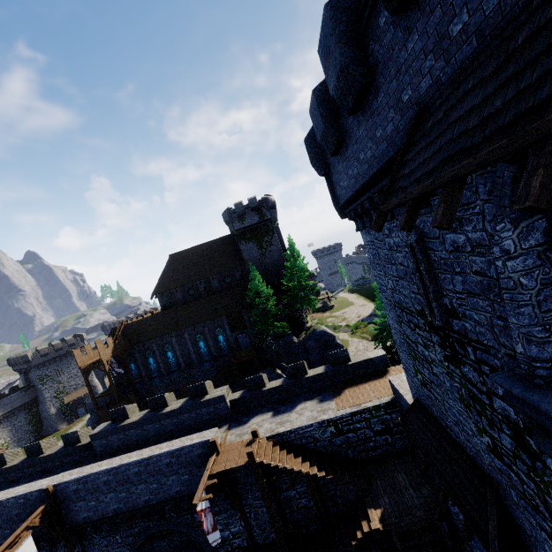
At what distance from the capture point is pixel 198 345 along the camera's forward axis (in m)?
41.1

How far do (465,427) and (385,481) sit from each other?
8.19 meters

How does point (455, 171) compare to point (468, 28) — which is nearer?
point (455, 171)

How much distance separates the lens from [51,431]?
5666 cm

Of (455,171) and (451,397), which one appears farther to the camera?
(451,397)

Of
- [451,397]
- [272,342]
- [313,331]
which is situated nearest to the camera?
[451,397]

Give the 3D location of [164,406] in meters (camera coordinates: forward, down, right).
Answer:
(19.76, 9.15, -7.79)

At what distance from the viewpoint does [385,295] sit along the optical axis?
1142cm

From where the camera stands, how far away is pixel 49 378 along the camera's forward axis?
5854 cm

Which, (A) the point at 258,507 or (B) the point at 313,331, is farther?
(B) the point at 313,331

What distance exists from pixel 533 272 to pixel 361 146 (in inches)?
204

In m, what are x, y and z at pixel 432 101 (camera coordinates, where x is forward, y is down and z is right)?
(4.31, -2.66, 2.38)

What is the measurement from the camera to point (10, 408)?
175 feet

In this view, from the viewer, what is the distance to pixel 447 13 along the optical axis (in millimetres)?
3519

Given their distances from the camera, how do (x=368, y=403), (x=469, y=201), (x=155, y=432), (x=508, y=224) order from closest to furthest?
(x=508, y=224)
(x=469, y=201)
(x=368, y=403)
(x=155, y=432)

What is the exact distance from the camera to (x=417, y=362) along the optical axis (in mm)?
10268

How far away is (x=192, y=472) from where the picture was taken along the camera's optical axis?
50.7 feet

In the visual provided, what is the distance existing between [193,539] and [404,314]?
1744cm

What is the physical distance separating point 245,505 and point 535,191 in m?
19.7

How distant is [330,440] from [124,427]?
13.9 metres

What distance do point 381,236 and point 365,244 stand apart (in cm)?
230

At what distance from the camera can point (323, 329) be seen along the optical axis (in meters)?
38.1

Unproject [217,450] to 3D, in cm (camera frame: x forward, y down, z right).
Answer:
(1513, 935, -312)
